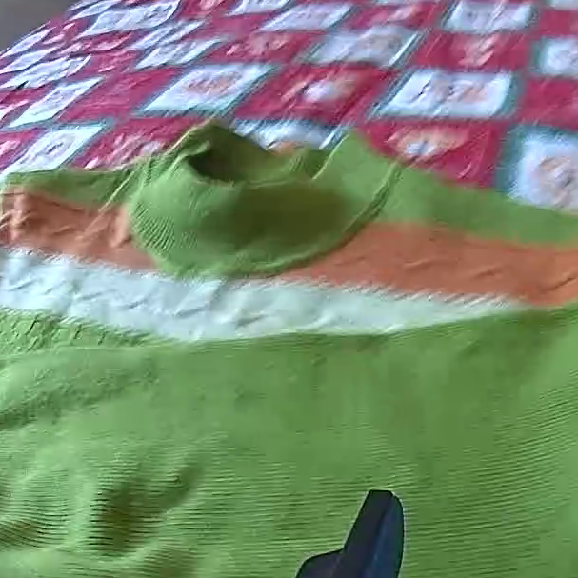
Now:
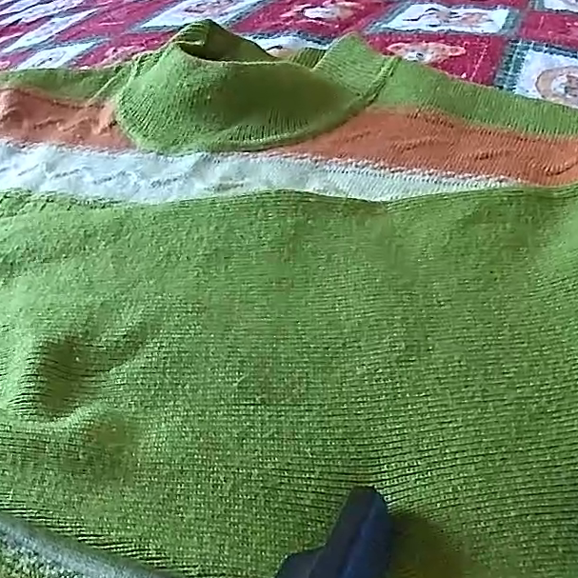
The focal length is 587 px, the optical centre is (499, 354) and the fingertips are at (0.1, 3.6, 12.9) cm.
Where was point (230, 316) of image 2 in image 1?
[264, 458]
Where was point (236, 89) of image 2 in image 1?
[246, 214]
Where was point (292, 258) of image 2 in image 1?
[315, 398]
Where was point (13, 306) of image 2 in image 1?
[66, 449]
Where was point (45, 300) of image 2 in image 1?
[96, 445]
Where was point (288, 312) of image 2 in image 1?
[313, 452]
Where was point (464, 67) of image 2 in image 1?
[463, 162]
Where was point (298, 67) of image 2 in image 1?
[303, 182]
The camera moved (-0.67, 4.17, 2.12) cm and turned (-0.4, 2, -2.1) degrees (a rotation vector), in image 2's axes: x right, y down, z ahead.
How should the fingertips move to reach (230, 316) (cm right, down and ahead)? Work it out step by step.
In image 1: (264, 458)
Lens distortion: too large to triangulate
Estimated depth ≈ 14.1 cm
Right of the camera ≈ -7.0 cm
Down from the camera ≈ -1.0 cm
From the fingertips = (right, down, depth) - fingertips = (-7.0, -1.0, 14.1) - (0.1, 3.6, 12.9) = (-7.1, -4.6, 1.2) cm
If I closed now, would that point be between the fingertips? no
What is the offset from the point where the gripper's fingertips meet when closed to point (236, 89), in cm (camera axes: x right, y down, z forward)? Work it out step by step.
In image 1: (246, 214)
Lens distortion: too large to triangulate
Estimated depth ≈ 20.7 cm
Right of the camera ≈ -10.9 cm
Down from the camera ≈ -11.0 cm
From the fingertips = (right, down, depth) - fingertips = (-10.9, -11.0, 20.7) - (0.1, 3.6, 12.9) = (-11.0, -14.6, 7.8) cm
If I closed now, would that point be between the fingertips? no
